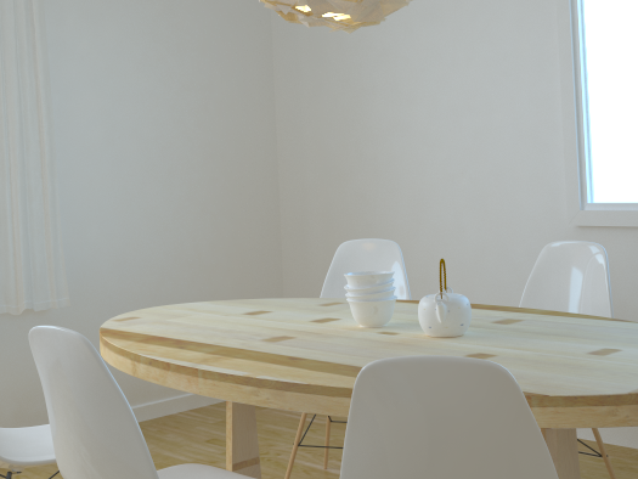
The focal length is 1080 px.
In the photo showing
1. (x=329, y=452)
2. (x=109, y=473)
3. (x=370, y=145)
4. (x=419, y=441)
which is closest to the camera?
(x=419, y=441)

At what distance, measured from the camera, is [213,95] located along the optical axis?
556cm

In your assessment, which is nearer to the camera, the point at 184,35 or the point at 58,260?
the point at 58,260

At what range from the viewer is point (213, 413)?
17.7 feet

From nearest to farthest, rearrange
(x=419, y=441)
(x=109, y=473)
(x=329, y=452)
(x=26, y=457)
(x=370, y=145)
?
(x=419, y=441)
(x=109, y=473)
(x=26, y=457)
(x=329, y=452)
(x=370, y=145)

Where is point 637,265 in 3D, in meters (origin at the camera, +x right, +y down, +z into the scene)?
(1.28, 0.10, 4.32)

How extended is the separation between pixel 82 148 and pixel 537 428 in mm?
3654

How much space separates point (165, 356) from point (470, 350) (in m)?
0.80

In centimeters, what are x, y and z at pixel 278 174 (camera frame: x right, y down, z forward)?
(-22, -36, 587)

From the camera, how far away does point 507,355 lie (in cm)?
266

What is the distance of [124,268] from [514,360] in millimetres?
2985

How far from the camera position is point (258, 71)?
227 inches

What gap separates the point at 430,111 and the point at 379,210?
0.60 meters

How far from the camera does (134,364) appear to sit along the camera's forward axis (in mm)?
2981

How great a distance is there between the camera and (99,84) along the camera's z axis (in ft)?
16.7

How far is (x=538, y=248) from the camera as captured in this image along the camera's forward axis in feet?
15.3

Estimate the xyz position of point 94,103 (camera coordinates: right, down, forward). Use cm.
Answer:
(-106, -64, 508)

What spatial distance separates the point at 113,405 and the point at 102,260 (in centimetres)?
296

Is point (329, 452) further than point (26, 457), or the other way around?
point (329, 452)

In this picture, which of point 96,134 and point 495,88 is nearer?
point 495,88

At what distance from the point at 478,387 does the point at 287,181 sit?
412 centimetres

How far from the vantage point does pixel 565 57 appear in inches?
174

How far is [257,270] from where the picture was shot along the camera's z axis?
579 cm
